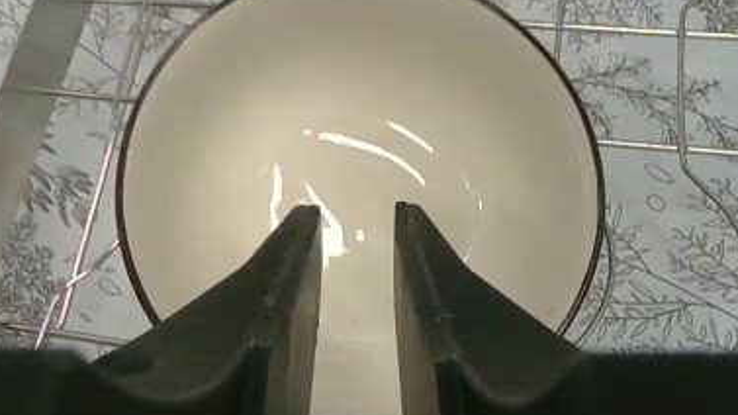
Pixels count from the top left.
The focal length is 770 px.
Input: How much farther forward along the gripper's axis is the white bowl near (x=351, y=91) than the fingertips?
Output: Around 2.3 inches
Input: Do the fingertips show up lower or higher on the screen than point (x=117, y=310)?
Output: Higher
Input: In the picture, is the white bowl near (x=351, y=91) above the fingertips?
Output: Yes
